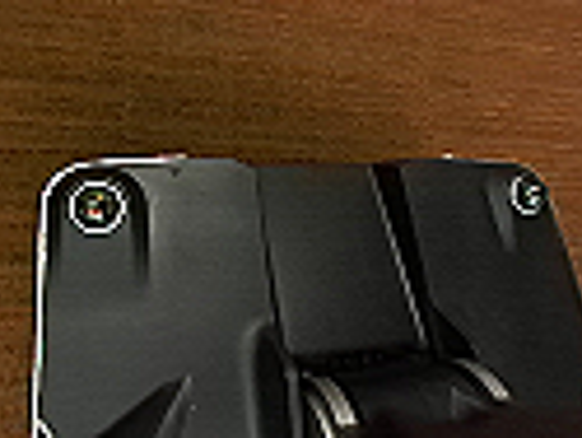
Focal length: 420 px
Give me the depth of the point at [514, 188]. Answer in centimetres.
about 58.9 centimetres
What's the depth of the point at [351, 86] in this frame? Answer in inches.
about 34.1 inches
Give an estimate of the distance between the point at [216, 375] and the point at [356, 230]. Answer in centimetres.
about 25.2 centimetres
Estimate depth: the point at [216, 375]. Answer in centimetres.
about 40.6 centimetres
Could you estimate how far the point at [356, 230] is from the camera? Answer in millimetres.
about 550 millimetres
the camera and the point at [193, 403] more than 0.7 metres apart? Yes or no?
no
